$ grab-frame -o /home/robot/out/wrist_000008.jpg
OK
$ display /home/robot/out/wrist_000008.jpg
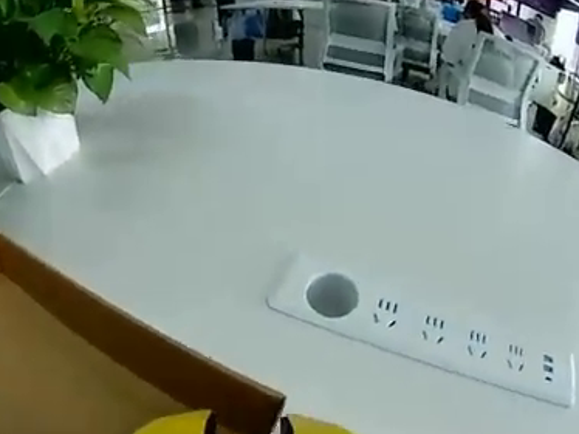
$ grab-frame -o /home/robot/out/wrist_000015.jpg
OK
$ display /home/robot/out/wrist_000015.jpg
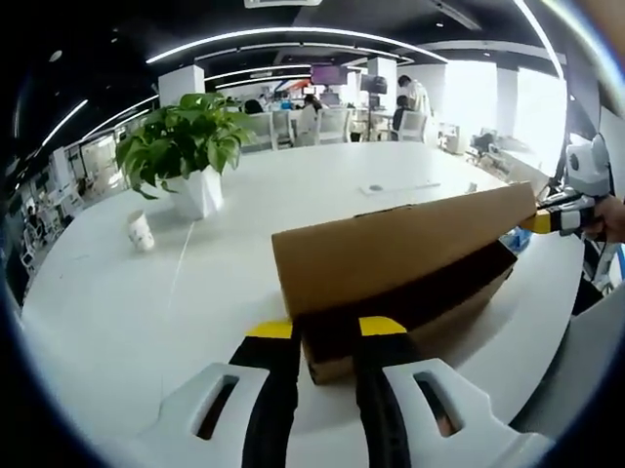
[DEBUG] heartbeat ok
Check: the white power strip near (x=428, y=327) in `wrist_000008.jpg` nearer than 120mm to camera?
Nope.
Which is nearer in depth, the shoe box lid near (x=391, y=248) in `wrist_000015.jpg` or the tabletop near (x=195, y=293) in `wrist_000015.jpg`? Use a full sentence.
Between the shoe box lid near (x=391, y=248) in `wrist_000015.jpg` and the tabletop near (x=195, y=293) in `wrist_000015.jpg`, the lens is nearest to the shoe box lid.
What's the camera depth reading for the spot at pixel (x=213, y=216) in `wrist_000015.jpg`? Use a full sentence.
The range from the camera to the spot at pixel (x=213, y=216) in `wrist_000015.jpg` is 469mm.
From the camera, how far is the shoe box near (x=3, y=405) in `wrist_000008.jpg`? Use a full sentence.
The shoe box near (x=3, y=405) in `wrist_000008.jpg` appears at a camera distance of 127mm.
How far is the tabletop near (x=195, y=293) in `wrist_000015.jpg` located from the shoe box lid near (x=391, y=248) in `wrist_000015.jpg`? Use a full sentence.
The distance from the tabletop near (x=195, y=293) in `wrist_000015.jpg` to the shoe box lid near (x=391, y=248) in `wrist_000015.jpg` is 311mm.
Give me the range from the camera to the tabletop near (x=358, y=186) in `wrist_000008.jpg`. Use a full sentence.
The distance between the lens and the tabletop near (x=358, y=186) in `wrist_000008.jpg` is 363mm.
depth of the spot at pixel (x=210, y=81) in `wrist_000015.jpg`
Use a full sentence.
The distance from the camera to the spot at pixel (x=210, y=81) in `wrist_000015.jpg` is 4598mm.
